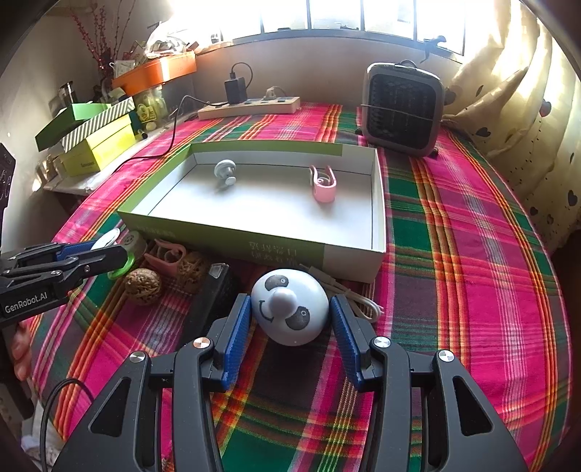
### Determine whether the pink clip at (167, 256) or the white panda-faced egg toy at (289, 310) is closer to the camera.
The nearer one is the white panda-faced egg toy.

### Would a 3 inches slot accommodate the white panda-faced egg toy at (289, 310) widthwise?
yes

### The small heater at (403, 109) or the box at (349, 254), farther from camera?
The small heater lies farther out.

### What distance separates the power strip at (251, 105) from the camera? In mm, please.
I'd estimate 435 millimeters.

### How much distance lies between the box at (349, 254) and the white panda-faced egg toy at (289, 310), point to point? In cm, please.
Looks like 5.3 centimeters.

